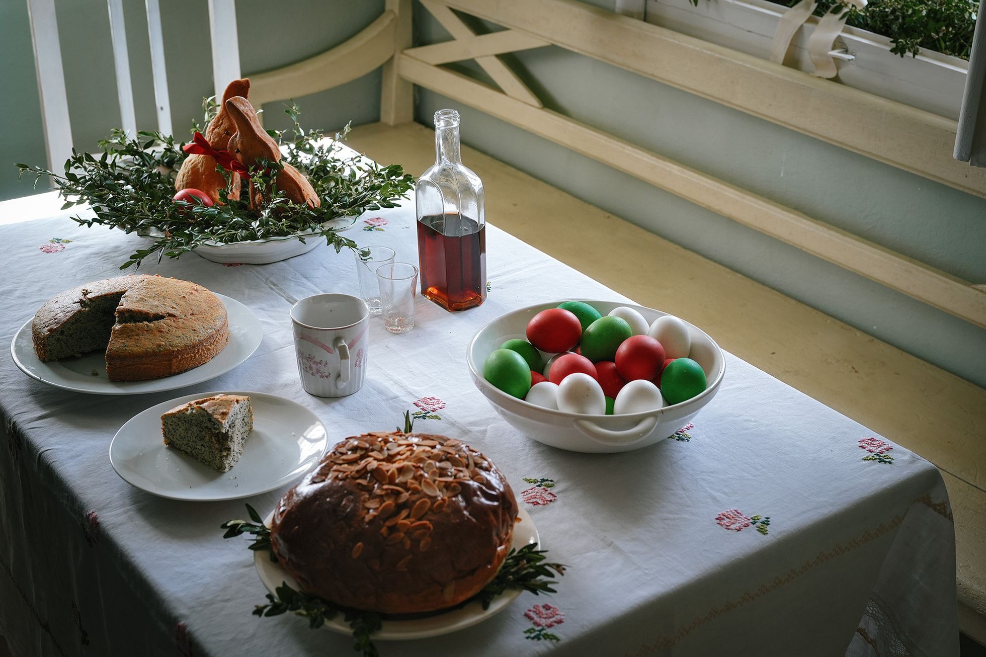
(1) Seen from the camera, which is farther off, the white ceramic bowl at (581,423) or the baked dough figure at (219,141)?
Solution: the baked dough figure
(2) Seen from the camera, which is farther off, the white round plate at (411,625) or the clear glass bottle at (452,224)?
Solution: the clear glass bottle
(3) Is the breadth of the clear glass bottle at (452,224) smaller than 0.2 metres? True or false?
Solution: true
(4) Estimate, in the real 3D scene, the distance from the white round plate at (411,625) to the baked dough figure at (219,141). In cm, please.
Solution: 85.3 centimetres
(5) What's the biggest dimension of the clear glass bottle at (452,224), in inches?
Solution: 9.4 inches
